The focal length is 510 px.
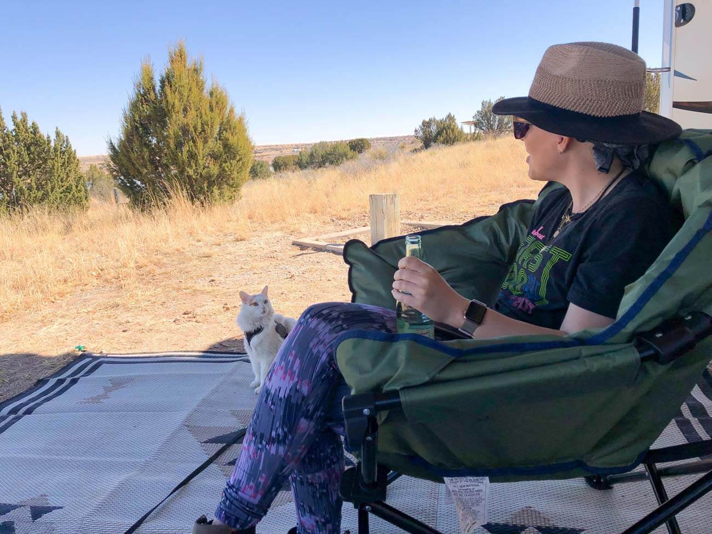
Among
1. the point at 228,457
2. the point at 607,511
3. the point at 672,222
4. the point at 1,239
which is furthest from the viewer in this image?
the point at 1,239

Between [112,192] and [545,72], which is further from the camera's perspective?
[112,192]

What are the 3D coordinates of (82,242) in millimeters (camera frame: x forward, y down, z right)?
(7680, -360, -4082)

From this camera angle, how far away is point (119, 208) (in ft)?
33.5

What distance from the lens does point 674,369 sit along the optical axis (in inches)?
40.3

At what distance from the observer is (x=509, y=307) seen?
1.58m

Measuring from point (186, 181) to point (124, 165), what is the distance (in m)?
1.31

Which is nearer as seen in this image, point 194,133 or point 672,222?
point 672,222

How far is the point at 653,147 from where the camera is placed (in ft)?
4.66

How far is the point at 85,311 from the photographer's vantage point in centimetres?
480

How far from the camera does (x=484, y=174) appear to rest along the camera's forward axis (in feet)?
35.9

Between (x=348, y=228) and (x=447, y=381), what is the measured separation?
6.58m

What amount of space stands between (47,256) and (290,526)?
6291mm

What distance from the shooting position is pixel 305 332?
127 cm

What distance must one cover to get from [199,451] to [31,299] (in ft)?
12.6

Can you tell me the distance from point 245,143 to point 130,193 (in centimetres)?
251

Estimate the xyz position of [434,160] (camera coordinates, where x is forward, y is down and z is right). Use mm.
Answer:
(14125, -2931, 2142)

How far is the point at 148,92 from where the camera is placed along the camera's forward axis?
10000mm

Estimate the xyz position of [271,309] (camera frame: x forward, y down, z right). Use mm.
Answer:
(2918, 239, -480)

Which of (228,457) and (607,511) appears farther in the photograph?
(228,457)

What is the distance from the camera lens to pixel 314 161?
27.4 m

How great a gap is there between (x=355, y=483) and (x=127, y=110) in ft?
34.6

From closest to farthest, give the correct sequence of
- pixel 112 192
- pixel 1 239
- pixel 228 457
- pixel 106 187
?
pixel 228 457 → pixel 1 239 → pixel 112 192 → pixel 106 187
